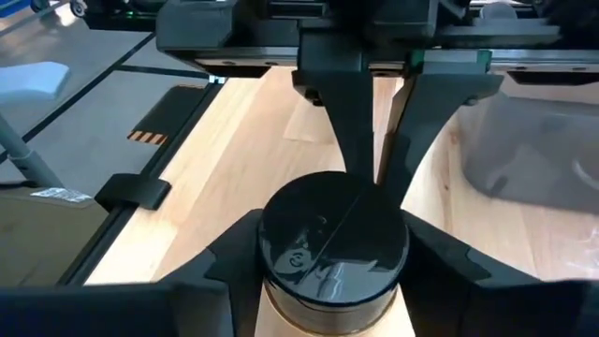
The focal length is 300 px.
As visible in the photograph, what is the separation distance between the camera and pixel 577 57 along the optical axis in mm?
107

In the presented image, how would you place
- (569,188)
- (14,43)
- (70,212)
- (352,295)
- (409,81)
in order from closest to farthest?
(352,295) < (409,81) < (569,188) < (70,212) < (14,43)

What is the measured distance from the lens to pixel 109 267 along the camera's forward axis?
0.206m

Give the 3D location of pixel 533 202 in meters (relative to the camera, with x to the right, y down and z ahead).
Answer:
(0.162, 0.022, 0.208)

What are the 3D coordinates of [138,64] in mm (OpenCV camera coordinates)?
(-1113, -727, 2056)

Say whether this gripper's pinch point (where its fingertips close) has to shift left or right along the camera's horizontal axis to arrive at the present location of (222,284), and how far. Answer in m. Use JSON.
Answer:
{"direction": "left", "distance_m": 0.026}

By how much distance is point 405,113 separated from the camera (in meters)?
0.112

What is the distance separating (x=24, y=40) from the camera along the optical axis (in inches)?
92.99

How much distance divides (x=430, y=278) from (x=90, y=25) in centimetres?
58.6

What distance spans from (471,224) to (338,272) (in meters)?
0.164

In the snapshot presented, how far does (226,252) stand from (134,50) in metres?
2.560

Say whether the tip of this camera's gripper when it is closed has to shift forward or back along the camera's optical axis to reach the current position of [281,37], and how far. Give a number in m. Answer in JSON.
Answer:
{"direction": "forward", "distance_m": 0.018}

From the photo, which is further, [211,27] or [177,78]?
[177,78]

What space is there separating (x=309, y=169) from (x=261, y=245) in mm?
167

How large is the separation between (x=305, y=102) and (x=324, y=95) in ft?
0.644

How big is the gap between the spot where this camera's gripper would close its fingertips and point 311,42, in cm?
6.7

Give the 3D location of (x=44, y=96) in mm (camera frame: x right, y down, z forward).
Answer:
(-406, -117, 475)

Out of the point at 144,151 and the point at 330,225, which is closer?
the point at 330,225

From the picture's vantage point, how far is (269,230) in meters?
0.086

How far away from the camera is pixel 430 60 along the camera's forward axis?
0.112 metres

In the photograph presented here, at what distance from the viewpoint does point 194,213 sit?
0.229 m

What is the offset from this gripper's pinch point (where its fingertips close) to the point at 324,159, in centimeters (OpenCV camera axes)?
(0.9, -2.7, 14.4)

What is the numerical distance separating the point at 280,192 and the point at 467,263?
2.11 inches

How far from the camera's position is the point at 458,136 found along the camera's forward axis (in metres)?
0.258

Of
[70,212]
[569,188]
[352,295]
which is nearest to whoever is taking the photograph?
[352,295]

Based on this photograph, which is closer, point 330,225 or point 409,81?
point 330,225

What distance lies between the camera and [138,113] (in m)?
1.690
